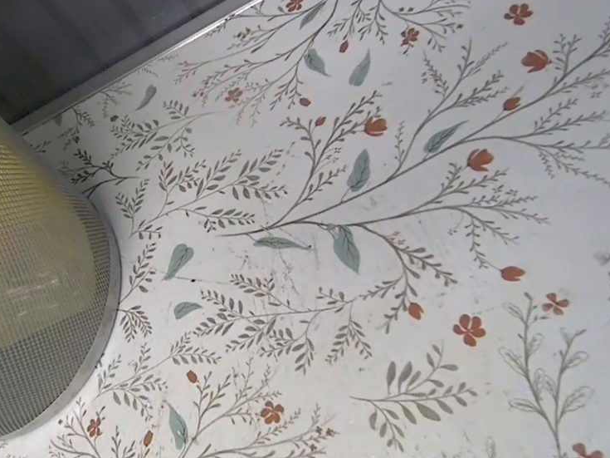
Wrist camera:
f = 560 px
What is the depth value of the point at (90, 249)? About 0.400 m
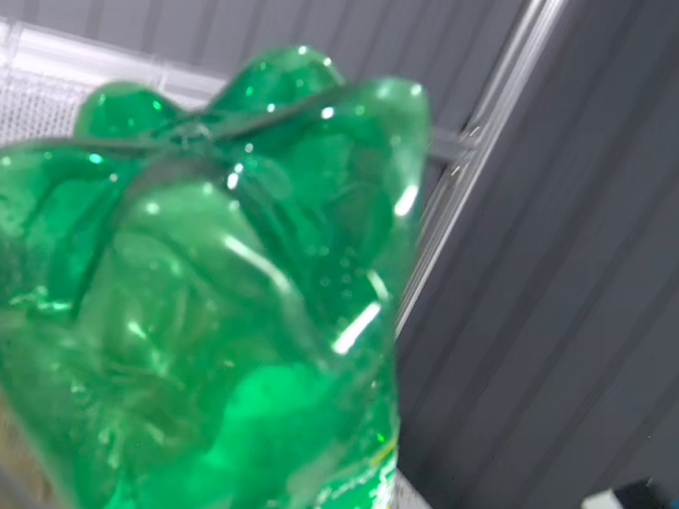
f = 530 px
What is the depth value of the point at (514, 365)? About 0.838 m
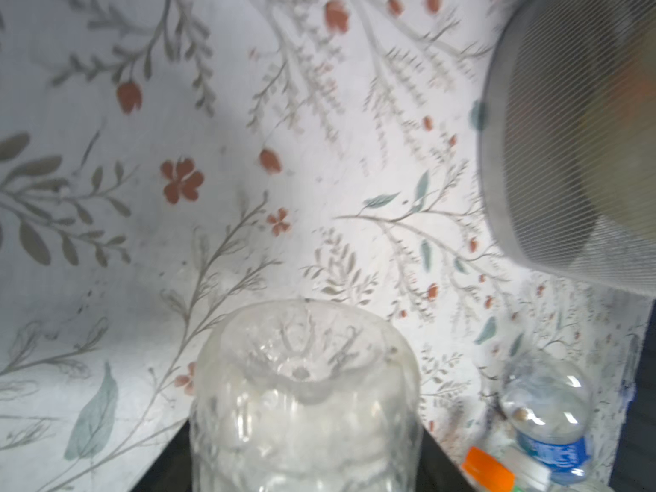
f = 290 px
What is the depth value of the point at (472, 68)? About 0.205 m
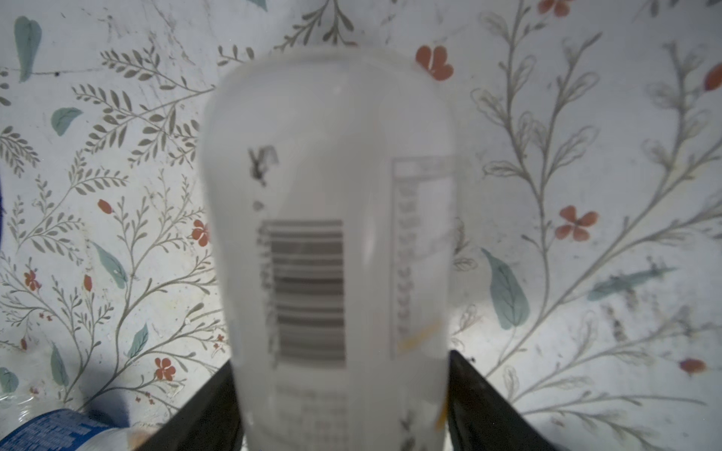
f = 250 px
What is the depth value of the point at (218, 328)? About 0.141 m
